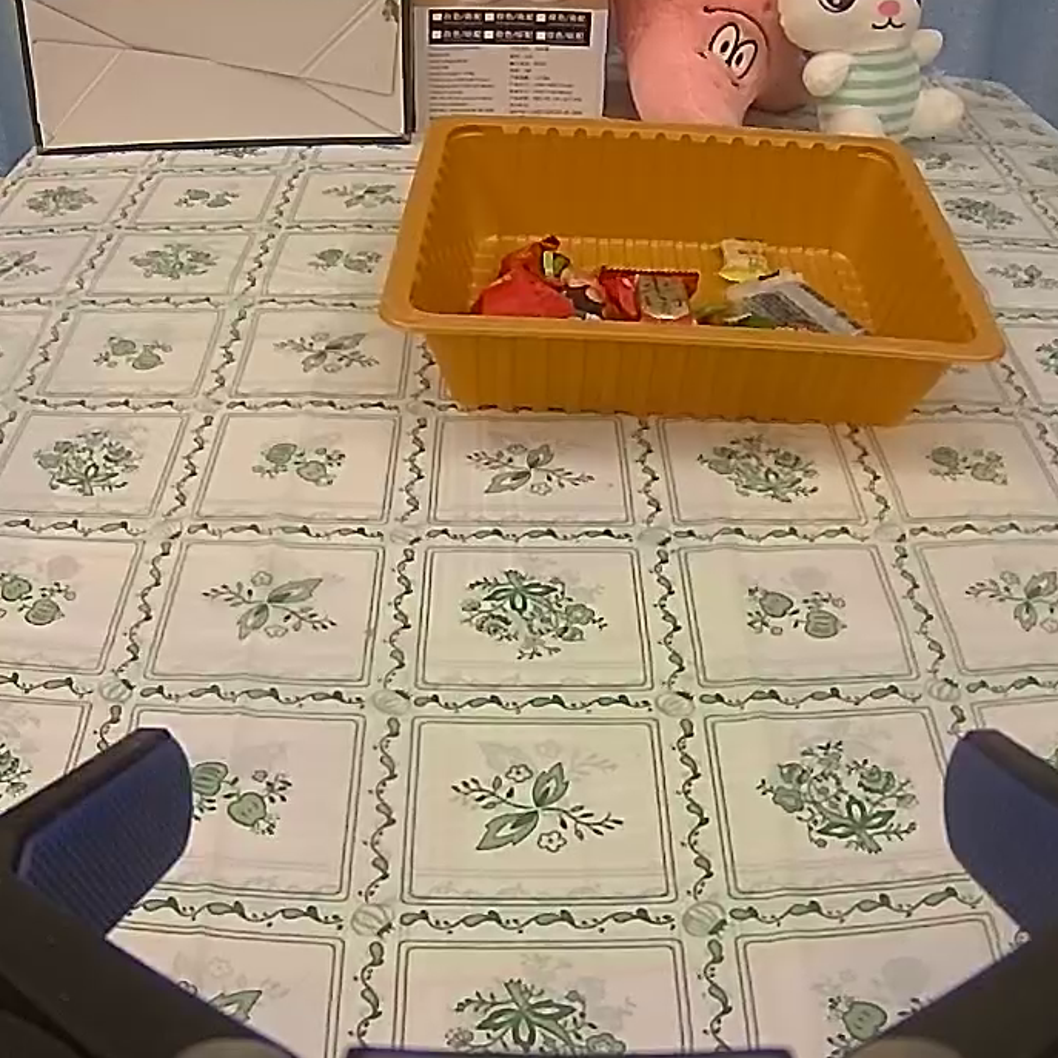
- To keep the part of the orange tray located at column 843, row 213 in view, which half of the photo should you cover, the right or left?
- Left
- Sharing only one half of the picture, right or left, which half would mostly show the white box located at column 270, row 25?
- Left
